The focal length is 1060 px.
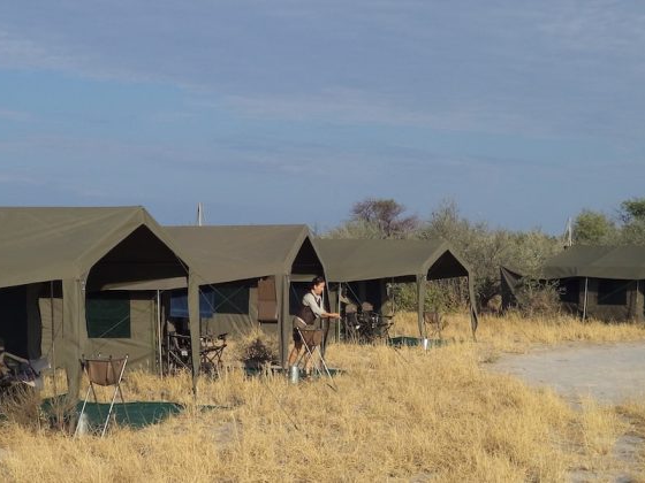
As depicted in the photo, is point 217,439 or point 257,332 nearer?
point 217,439

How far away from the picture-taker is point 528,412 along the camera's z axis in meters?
10.2

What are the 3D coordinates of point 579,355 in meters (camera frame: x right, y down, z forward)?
(4.36, 1.94, 17.91)

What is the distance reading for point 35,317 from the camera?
12.5m

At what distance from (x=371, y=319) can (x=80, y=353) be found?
10.3 meters

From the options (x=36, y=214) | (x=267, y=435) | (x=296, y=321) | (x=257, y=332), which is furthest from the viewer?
(x=257, y=332)

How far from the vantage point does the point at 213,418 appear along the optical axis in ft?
34.0

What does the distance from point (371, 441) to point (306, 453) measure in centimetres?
88

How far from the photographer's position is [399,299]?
2577cm

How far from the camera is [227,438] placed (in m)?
9.38

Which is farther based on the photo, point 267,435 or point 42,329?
point 42,329

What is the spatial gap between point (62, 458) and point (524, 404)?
485cm

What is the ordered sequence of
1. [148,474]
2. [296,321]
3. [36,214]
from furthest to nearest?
[296,321], [36,214], [148,474]

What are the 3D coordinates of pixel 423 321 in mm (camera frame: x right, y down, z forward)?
(1734, 1377, 18187)

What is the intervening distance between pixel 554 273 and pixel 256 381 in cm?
1352

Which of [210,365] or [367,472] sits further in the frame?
[210,365]

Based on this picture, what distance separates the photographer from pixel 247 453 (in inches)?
328

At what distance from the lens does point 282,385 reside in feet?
39.9

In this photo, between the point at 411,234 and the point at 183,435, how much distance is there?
25385 millimetres

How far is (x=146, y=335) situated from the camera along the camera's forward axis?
13.9 m

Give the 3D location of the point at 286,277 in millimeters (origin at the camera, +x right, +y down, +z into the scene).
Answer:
(-484, 484, 14094)

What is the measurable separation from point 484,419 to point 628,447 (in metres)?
1.41

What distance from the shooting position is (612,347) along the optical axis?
19391mm
